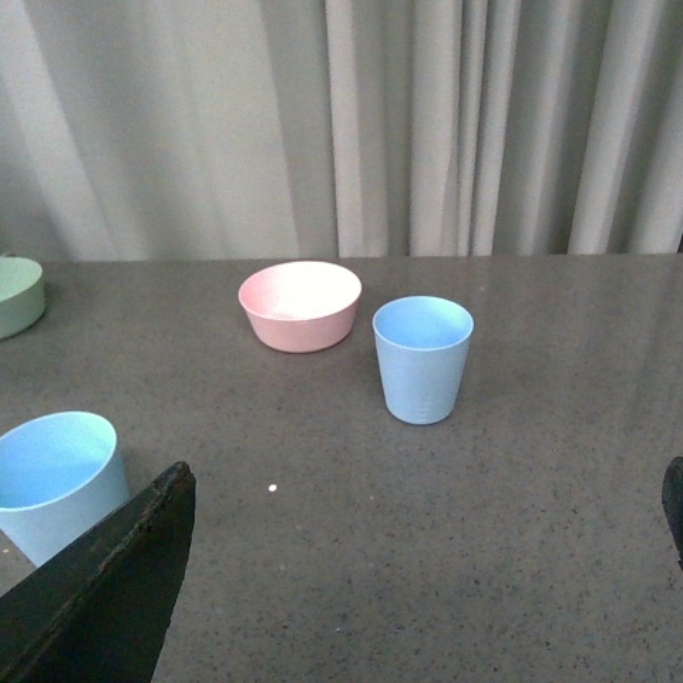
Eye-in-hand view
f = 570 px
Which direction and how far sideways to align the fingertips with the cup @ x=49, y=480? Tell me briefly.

Something like 21.7 centimeters left.

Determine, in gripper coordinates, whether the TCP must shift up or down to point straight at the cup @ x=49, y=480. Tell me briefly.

Move the gripper down.

